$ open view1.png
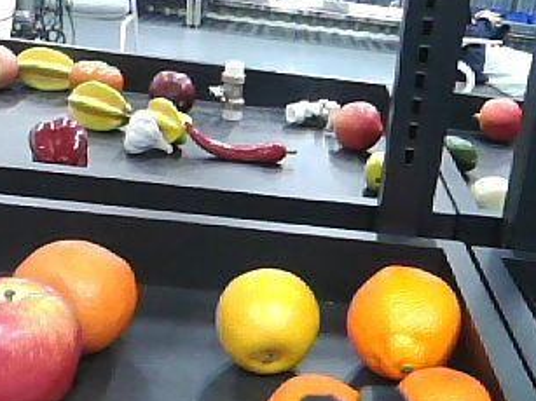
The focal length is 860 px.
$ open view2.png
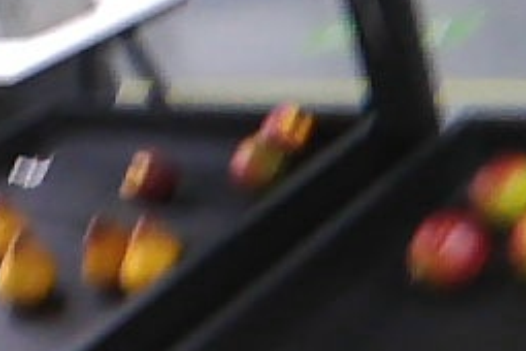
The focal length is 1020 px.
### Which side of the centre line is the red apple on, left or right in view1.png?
Left

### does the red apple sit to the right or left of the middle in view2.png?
Right

